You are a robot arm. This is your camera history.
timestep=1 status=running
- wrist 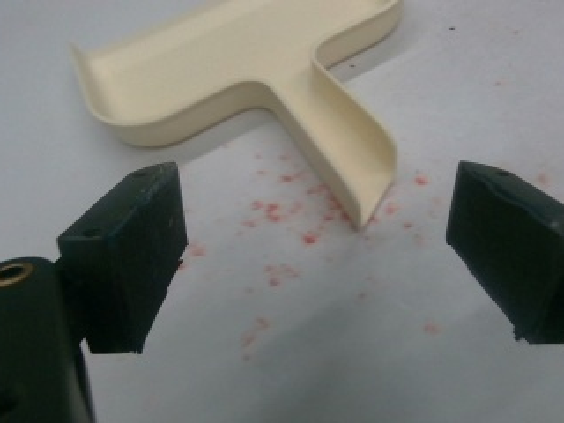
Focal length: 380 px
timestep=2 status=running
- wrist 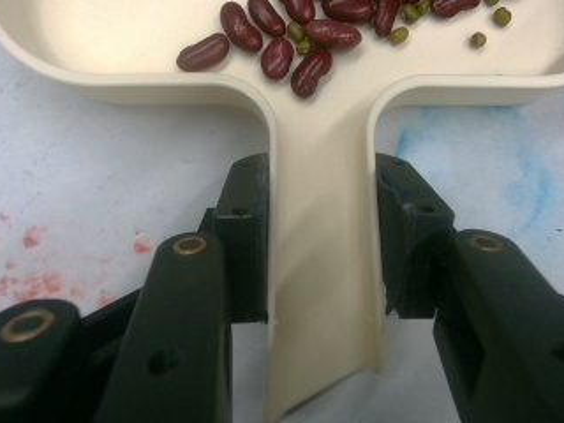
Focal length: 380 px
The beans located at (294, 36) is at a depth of 108 mm.
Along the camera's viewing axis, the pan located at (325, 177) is 105 mm out.
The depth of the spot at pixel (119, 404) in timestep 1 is 130 mm.
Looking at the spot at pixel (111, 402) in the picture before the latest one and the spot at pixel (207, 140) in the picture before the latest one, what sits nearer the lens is the spot at pixel (111, 402) in the picture before the latest one.
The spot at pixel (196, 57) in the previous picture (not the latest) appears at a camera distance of 215 mm.
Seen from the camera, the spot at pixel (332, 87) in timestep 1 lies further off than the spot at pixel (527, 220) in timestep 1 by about 102 mm.
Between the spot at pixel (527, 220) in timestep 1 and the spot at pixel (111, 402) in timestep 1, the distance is 136 mm.
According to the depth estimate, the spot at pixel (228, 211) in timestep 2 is 75 mm from the camera.
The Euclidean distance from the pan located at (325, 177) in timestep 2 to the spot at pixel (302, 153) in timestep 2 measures 9 mm.
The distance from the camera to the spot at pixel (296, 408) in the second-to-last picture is 119 mm.
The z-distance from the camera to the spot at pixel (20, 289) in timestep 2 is 113 mm.
